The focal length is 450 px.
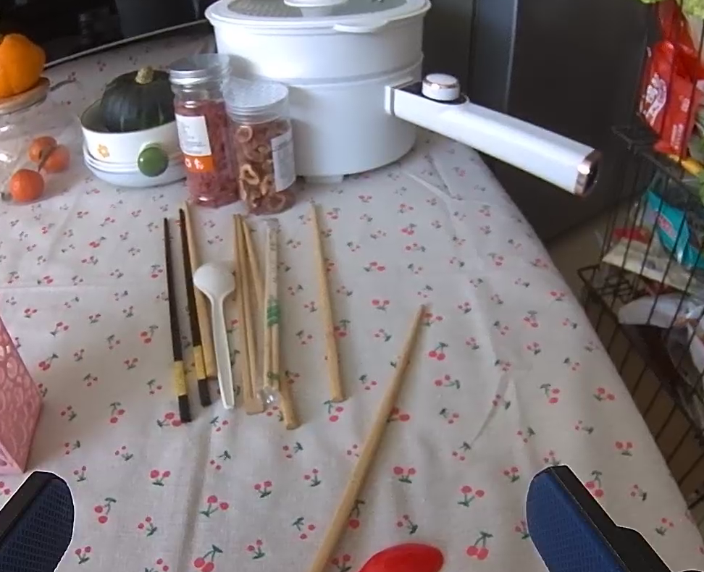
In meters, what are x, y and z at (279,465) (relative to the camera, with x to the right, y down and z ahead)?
(-0.043, 0.110, 0.313)

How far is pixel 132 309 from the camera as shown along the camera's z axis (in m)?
0.42

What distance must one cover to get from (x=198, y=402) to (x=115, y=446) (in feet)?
0.22

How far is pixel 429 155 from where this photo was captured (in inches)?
24.38

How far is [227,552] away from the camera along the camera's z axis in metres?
0.27

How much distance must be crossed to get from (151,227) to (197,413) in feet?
0.79

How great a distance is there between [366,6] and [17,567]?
552 millimetres

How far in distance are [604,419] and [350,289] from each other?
225 millimetres

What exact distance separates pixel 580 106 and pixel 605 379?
0.62 metres

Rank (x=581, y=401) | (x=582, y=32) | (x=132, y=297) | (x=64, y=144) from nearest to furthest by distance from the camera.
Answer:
(x=581, y=401) < (x=132, y=297) < (x=64, y=144) < (x=582, y=32)

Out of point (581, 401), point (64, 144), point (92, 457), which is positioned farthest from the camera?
point (64, 144)

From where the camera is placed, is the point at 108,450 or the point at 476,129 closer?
the point at 108,450

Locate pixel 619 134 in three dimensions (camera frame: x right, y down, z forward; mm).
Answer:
(276, -156, 484)

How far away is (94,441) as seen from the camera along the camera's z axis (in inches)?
12.52

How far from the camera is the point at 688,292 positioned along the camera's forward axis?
454mm

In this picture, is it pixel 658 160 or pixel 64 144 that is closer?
pixel 658 160

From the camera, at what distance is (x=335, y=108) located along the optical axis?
19.64 inches

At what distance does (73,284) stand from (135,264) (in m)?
0.06

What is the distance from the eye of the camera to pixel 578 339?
1.288 feet

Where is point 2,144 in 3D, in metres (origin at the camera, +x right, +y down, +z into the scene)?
(-0.396, -0.169, 0.503)

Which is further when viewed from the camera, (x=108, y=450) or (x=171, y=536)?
(x=108, y=450)

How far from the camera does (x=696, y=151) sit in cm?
39.9

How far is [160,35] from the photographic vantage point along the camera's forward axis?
67.6cm
